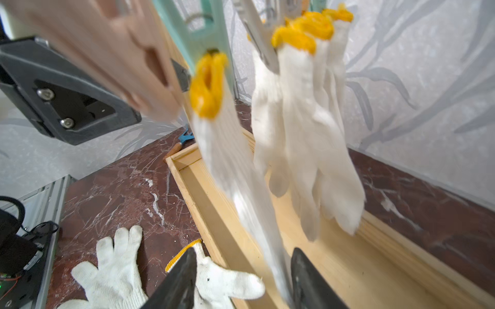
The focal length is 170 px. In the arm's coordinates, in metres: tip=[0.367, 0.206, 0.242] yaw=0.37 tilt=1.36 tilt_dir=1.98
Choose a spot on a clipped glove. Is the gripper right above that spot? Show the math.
Clipped glove: pixel (220, 283)
Spot straight below the gripper: below the picture
Offset right in the picture: about -0.063 m
Offset up in the picture: about 0.043 m
Picture right, in the arm's axes = (cos(yaw), sin(yaw)) = (cos(0.37), sin(0.37)) = (0.932, 0.362)
Picture up, in the arm's axes = (-sin(yaw), cos(yaw)) = (-0.362, 0.932)
Move = offset right * picture right + offset up * picture up = -0.063 * (0.932, 0.362) + 0.043 * (-0.362, 0.932) = (-0.074, 0.017) m
Target = tip + move = (0.367, 0.206) + (-0.074, 0.017) = (0.293, 0.223) m
Distance to move = sqrt((-0.074)^2 + 0.017^2) = 0.076 m
Lined up (within 0.02 m)? 0.076 >= 0.02, so no
